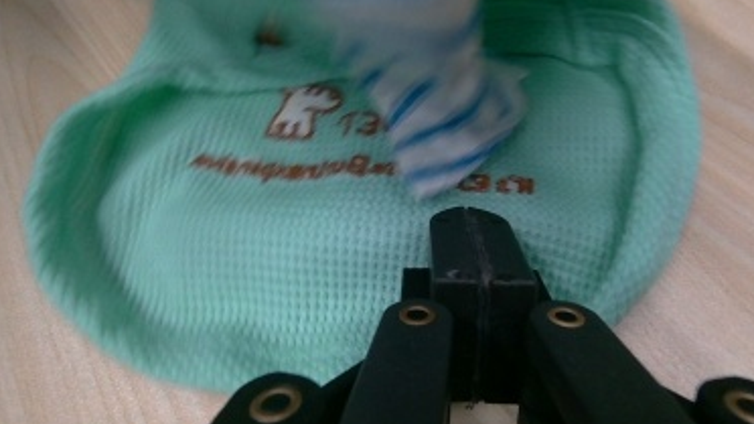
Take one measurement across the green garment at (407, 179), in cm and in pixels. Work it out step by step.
True size ≈ 15.8 cm
Endpoints: (31, 179), (694, 179)
Size in pixels = 694 − 31 = 663 px
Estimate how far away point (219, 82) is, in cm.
12.6
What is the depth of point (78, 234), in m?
0.101
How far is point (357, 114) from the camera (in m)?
0.116
